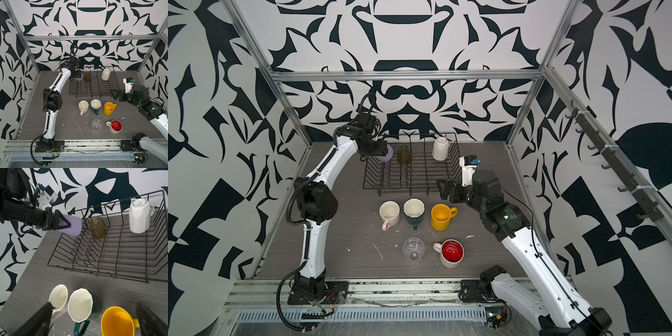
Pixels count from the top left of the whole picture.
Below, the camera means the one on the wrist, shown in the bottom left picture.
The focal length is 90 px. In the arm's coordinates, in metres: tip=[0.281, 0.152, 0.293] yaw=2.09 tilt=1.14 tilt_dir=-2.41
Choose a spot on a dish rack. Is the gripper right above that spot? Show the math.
Dish rack: at (119, 246)
Spot straight below the gripper: (129, 319)
Gap right in the picture ≈ 0.009 m (measured parallel to the ground, though from here the point appears left of the landing spot)
Gap up in the picture ≈ 0.268 m
Picture right, in the arm's axes = (cos(yaw), sin(yaw)) = (cos(2.09), sin(2.09)) = (-0.496, 0.868)
Picture up, in the arm's axes = (-sin(yaw), cos(yaw)) = (-0.868, -0.496)
Move = gap right × picture right + gap up × picture up = 0.009 × (-0.496, 0.868) + 0.268 × (-0.868, -0.496) = (-0.237, -0.125) m
New position = tip + move = (0.281, 0.152) + (-0.237, -0.125) = (0.044, 0.027) m
Distance to move = √((-0.237)² + (-0.125)²) = 0.268 m
Lined up (within 0.02 m)? 0.268 ≥ 0.02, so no
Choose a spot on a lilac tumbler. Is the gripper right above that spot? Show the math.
Lilac tumbler: at (76, 226)
Spot straight below the gripper: (129, 319)
Gap right in the picture ≈ -0.141 m
Gap up in the picture ≈ 0.324 m
Picture right, in the arm's axes = (cos(yaw), sin(yaw)) = (cos(2.09), sin(2.09)) = (-0.496, 0.868)
Picture up, in the arm's axes = (-sin(yaw), cos(yaw)) = (-0.868, -0.496)
Move = gap right × picture right + gap up × picture up = -0.141 × (-0.496, 0.868) + 0.324 × (-0.868, -0.496) = (-0.211, -0.283) m
New position = tip + move = (0.281, 0.152) + (-0.211, -0.283) = (0.070, -0.131) m
Distance to move = √((-0.211)² + (-0.283)²) = 0.353 m
Lined up (within 0.02 m)? 0.353 ≥ 0.02, so no
